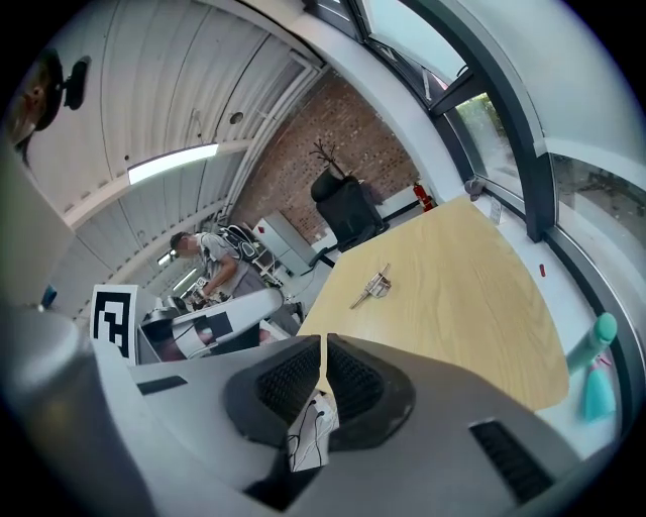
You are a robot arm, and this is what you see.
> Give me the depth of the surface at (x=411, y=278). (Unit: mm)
The camera is 344mm from the surface at (x=411, y=278).
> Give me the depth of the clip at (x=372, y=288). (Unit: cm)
About 38.9cm from the camera.
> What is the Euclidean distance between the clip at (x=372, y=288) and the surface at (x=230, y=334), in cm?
Just about 34.8cm.
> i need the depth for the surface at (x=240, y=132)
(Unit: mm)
It's about 2066mm away.
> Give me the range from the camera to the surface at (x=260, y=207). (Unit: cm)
That's 347.6cm.
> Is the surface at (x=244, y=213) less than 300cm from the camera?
no
